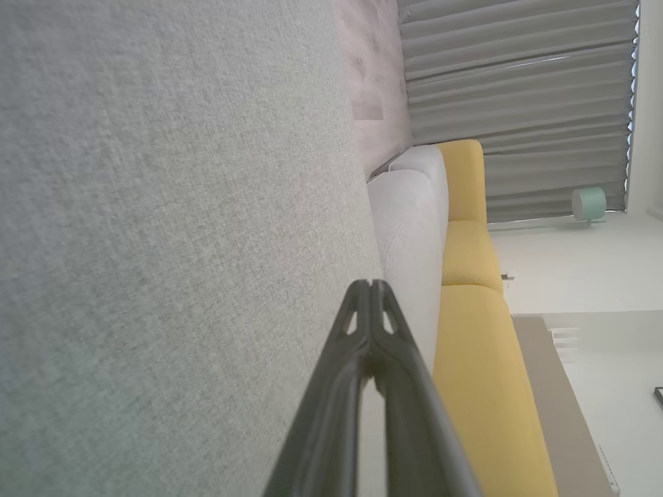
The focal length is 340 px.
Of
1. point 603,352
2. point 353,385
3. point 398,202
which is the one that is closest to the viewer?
point 353,385

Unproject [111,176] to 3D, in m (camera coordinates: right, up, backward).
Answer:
(-0.072, 0.024, -0.119)

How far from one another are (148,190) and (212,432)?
0.334ft

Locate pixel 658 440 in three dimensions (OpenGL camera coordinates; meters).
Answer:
(1.373, -0.811, -1.200)

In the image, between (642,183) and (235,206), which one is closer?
(235,206)

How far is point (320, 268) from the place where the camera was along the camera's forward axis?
241mm

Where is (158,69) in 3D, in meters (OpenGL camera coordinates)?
(-0.066, 0.068, -0.137)

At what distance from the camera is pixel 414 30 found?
319.1 cm

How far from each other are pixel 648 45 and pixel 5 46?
402.5 cm

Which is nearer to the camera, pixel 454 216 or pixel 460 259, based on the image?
pixel 460 259

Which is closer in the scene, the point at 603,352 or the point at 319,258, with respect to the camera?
the point at 319,258

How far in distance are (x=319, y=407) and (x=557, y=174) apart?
12.753 feet

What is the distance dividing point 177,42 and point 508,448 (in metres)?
1.02

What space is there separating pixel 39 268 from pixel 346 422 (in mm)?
95

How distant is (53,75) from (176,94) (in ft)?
0.14

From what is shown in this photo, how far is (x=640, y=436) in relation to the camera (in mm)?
1242

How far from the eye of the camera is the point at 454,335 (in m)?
1.30

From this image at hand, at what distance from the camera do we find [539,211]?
3.32 m

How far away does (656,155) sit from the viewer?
2.74 metres

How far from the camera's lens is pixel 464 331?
1.31 metres

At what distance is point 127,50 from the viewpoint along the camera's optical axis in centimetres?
12.7

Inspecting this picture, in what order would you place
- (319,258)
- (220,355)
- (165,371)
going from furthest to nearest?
1. (319,258)
2. (220,355)
3. (165,371)

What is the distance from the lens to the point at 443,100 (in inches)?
129.72
